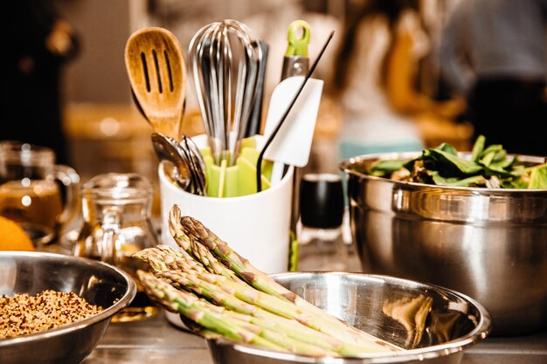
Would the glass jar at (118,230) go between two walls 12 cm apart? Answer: yes
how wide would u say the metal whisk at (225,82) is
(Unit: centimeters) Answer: approx. 5.9 cm
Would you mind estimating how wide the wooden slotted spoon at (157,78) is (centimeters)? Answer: approx. 5.3 cm
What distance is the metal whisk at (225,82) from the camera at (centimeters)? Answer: approx. 95.6 cm
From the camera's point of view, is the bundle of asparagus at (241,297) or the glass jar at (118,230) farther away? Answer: the glass jar
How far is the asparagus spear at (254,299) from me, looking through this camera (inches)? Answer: approx. 30.9 in
